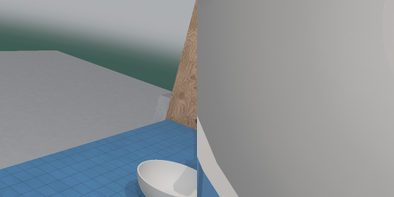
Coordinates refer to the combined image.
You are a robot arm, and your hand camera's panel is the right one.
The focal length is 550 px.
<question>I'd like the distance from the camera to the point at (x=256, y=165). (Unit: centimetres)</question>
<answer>Depth: 12 centimetres.</answer>
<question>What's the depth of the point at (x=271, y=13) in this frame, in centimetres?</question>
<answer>About 14 centimetres.</answer>
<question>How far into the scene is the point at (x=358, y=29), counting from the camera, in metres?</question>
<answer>About 0.16 metres from the camera.</answer>
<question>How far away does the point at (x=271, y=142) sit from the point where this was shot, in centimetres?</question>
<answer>That's 13 centimetres.</answer>
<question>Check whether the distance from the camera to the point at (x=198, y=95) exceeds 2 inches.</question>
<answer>Yes.</answer>
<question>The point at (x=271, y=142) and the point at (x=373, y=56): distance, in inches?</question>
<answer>Roughly 2 inches in a straight line.</answer>
